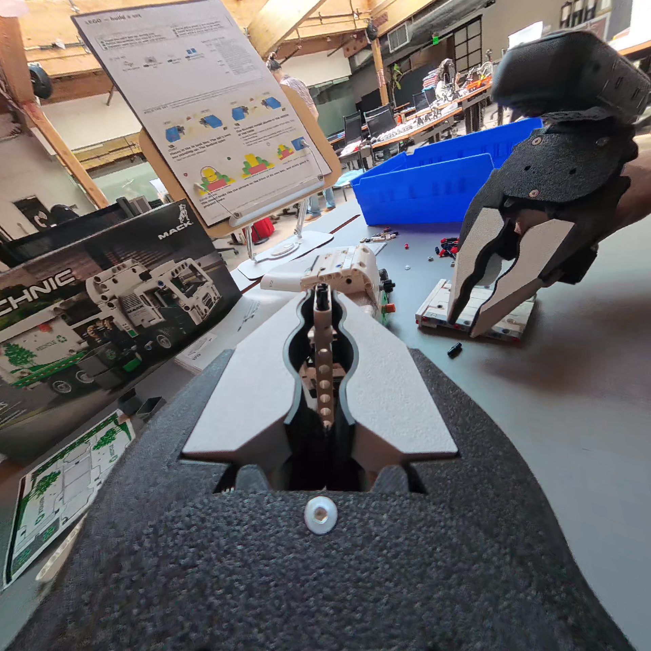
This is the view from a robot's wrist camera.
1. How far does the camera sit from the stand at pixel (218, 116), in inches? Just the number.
20.6
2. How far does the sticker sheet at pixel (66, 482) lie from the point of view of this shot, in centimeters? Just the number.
27.9
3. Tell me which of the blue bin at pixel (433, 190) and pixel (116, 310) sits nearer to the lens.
pixel (116, 310)
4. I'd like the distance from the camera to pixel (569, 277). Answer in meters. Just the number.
0.208
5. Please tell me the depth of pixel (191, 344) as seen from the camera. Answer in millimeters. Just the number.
436
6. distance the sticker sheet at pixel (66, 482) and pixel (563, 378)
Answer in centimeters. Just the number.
46.2
